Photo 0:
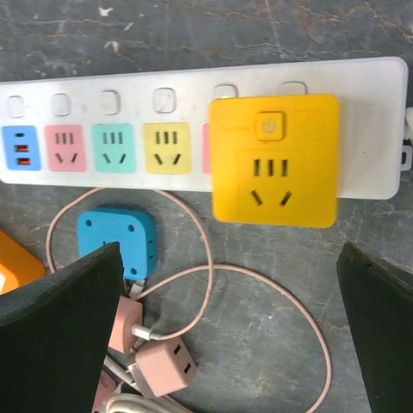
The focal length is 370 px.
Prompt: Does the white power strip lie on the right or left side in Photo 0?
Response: left

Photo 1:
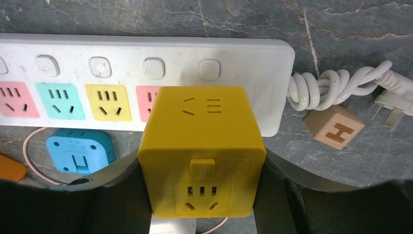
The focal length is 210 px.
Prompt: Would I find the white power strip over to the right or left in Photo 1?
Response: left

